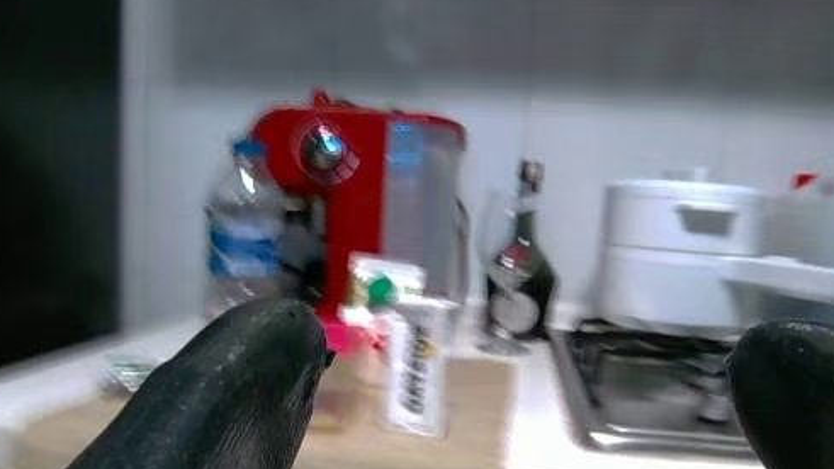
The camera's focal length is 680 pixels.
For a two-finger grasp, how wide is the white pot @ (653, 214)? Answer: Approximately 3.0 inches.
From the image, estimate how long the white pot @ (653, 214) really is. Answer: Approximately 6.9 inches.
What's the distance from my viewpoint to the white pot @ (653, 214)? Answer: Approximately 30.7 inches.
